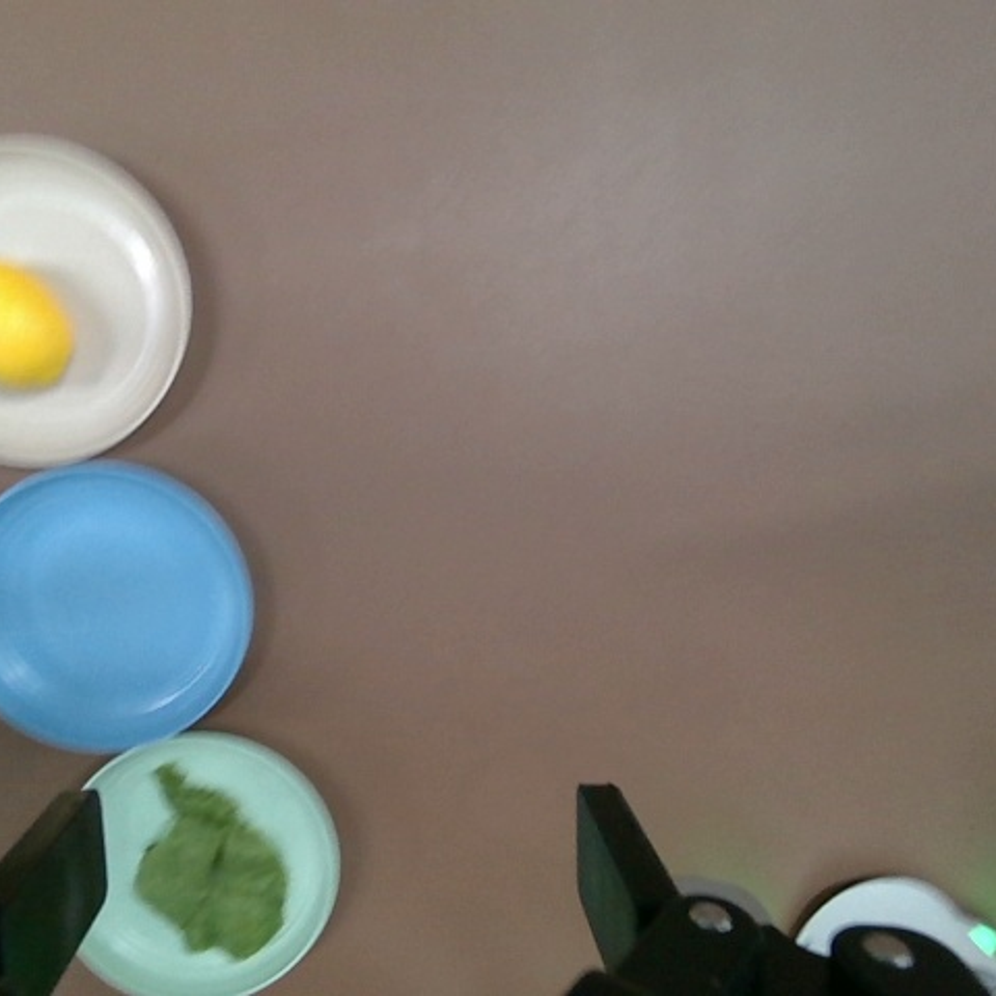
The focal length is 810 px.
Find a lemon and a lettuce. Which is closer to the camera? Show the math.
Lemon: pixel (7, 326), depth ≈ 48.1 cm
Lettuce: pixel (212, 874), depth ≈ 57.4 cm
Comparison: 48.1 < 57.4
Closer to the camera: lemon
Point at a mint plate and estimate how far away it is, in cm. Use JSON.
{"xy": [289, 814], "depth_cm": 57.3}
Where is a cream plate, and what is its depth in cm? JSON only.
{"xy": [108, 239], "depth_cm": 50.7}
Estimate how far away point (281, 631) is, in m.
0.56
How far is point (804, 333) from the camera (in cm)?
54.8
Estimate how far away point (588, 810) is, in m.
0.14
